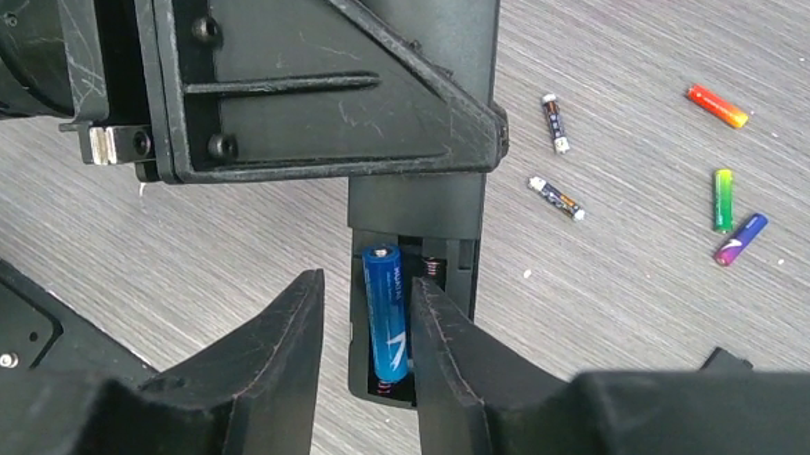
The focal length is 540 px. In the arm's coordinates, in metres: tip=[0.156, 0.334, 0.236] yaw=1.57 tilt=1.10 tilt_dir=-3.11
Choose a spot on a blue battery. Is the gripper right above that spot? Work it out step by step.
Blue battery: pixel (383, 280)
Spot straight below the gripper: (365, 289)
Offset right in the picture ~ 0.005 m
Offset up in the picture ~ 0.002 m
Picture right, in the arm's axes = (cos(yaw), sin(yaw)) = (cos(1.57), sin(1.57)) = (0.001, 1.000)
Picture up, in the arm's axes = (-sin(yaw), cos(yaw)) = (-1.000, 0.001)
Move = offset right * picture right + offset up * picture up = 0.005 * (0.001, 1.000) + 0.002 * (-1.000, 0.001) = (-0.002, 0.005) m
New position = tip + move = (0.156, 0.334) + (-0.002, 0.005) = (0.154, 0.339) m
Distance to move = sqrt((-0.002)**2 + 0.005**2) = 0.005 m
Lined up (within 0.02 m)? 0.005 < 0.02, so yes
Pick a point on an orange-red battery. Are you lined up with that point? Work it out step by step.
Orange-red battery: pixel (715, 105)
Spot straight below the gripper: (365, 289)
Offset right in the picture ~ 0.229 m
Offset up in the picture ~ 0.149 m
Picture right, in the arm's axes = (cos(yaw), sin(yaw)) = (cos(1.57), sin(1.57)) = (0.001, 1.000)
Picture up, in the arm's axes = (-sin(yaw), cos(yaw)) = (-1.000, 0.001)
Move = offset right * picture right + offset up * picture up = 0.229 * (0.001, 1.000) + 0.149 * (-1.000, 0.001) = (-0.149, 0.229) m
New position = tip + move = (0.156, 0.334) + (-0.149, 0.229) = (0.007, 0.563) m
Distance to move = sqrt((-0.149)**2 + 0.229**2) = 0.273 m
Lined up (within 0.02 m)? 0.273 >= 0.02, so no
